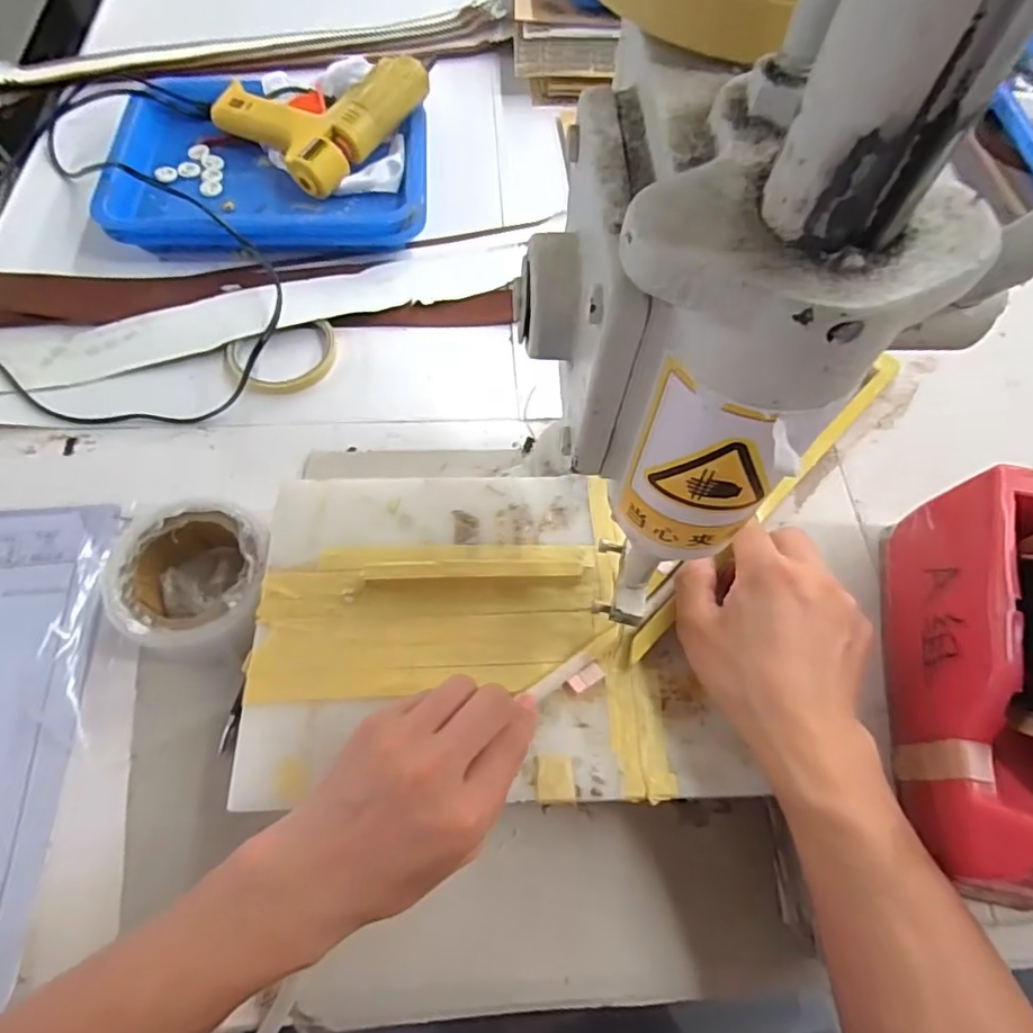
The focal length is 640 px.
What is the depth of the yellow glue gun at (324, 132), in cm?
63.0
